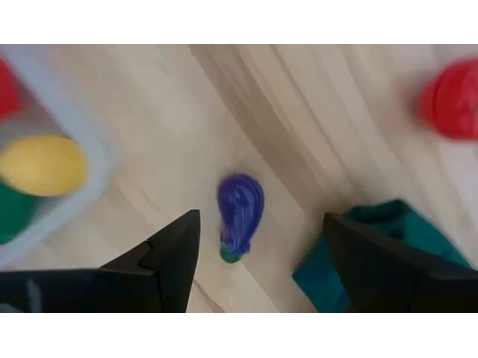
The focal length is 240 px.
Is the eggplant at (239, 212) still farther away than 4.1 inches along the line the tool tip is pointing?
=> No.
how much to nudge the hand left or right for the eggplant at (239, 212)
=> Left 0.4 inches.
